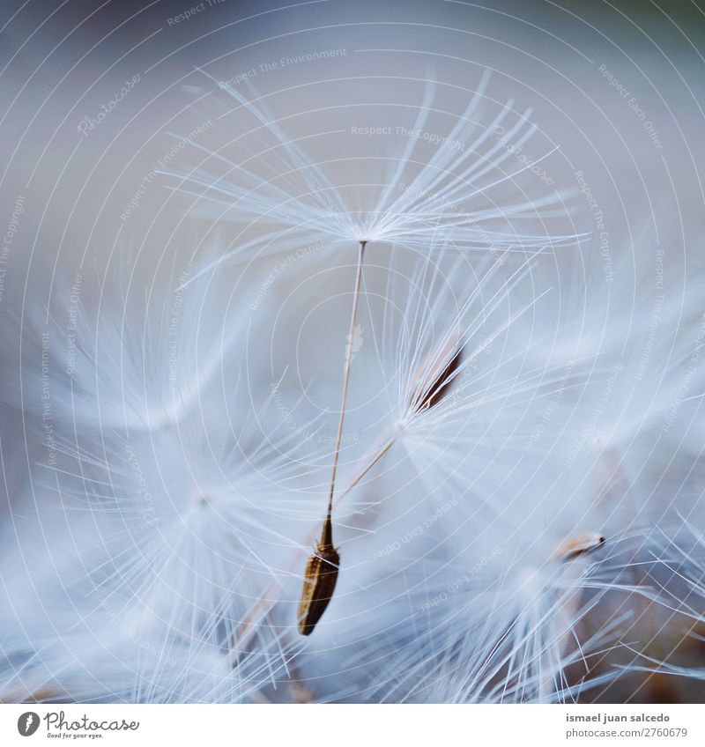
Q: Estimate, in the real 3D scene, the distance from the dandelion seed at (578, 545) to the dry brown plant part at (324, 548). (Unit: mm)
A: 8 millimetres.
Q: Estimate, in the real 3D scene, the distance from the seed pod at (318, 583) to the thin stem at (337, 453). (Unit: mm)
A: 4 millimetres.
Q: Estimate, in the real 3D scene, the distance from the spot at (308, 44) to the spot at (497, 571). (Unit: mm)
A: 18 millimetres.
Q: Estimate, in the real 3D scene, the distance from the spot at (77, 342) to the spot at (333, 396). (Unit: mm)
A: 8 millimetres.
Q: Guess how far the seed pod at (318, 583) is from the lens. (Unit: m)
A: 0.030 metres.
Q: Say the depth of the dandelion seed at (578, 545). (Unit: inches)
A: 1.2 inches.
